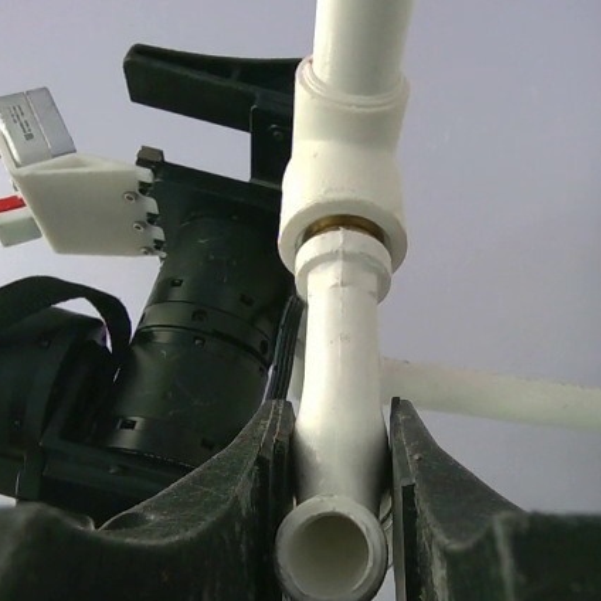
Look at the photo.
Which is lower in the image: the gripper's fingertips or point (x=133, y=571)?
Point (x=133, y=571).
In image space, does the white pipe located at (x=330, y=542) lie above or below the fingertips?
Below.
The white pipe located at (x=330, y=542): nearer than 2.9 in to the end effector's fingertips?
Yes.
